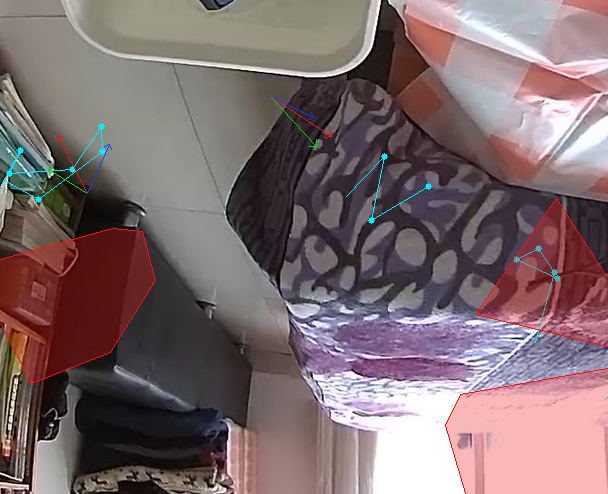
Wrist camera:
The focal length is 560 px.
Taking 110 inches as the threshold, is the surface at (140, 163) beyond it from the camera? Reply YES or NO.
NO.
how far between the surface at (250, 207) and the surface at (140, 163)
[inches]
22.6 inches.
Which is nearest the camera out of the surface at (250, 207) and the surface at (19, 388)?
The surface at (250, 207).
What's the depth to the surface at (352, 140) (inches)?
20.1 inches.
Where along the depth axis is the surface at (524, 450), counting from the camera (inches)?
96.9 inches.
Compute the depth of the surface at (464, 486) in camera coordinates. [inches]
95.0 inches.
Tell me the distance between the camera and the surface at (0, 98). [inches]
31.1 inches.
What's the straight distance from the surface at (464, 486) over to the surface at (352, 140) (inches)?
93.0 inches.
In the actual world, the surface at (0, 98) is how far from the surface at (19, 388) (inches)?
21.9 inches.
